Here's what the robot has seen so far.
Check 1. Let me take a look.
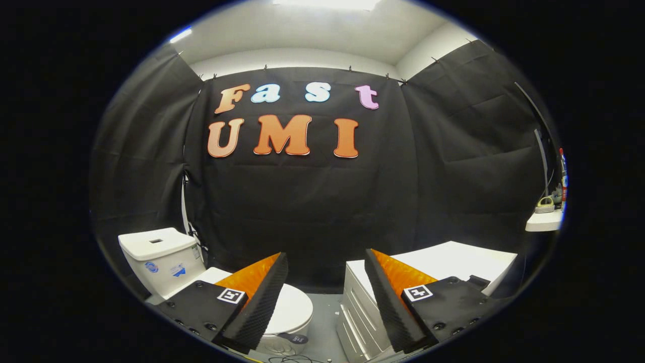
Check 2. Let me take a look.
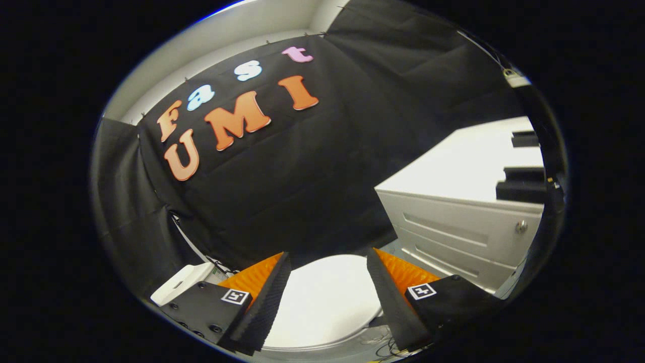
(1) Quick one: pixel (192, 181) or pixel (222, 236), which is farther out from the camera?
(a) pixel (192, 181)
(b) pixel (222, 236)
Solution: (b)
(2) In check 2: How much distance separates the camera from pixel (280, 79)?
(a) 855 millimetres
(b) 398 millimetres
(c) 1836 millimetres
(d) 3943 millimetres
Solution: (a)
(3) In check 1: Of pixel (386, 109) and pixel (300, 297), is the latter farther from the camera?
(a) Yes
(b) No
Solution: (b)
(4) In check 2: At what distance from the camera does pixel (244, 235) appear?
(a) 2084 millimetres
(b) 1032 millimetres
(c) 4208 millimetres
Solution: (b)
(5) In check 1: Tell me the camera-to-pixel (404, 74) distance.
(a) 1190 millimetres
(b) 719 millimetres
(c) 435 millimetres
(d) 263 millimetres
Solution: (a)
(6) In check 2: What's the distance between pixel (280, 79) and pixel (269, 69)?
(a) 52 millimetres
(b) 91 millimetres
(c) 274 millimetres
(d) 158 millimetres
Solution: (d)
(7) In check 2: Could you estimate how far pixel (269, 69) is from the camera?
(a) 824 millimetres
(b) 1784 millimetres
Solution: (a)
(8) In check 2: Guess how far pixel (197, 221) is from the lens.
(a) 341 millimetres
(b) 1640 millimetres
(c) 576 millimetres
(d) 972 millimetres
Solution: (d)
